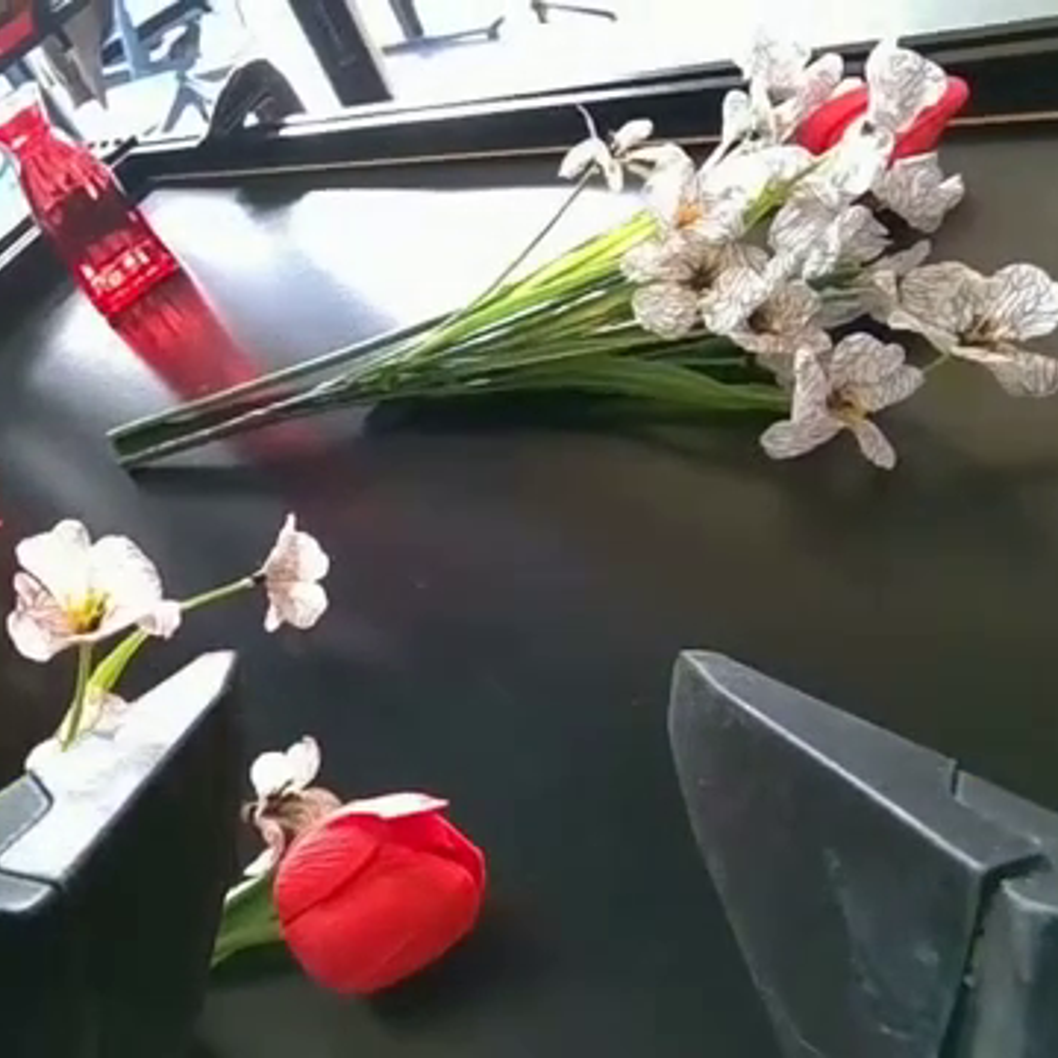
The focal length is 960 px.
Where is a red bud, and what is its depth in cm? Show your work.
Pixel: (380, 889)
Edge pixels: (291, 950), (462, 836)
Span in the image = sqrt((462 - 291)^2 + (950 - 836)^2) = 206 px
Physical span: about 4.1 cm
Distance = focal length * physical span / span in the image = 960 * 4.1 / 206 = 19.1 cm
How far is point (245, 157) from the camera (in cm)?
57.7
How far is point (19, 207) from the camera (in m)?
0.684
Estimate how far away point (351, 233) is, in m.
0.461
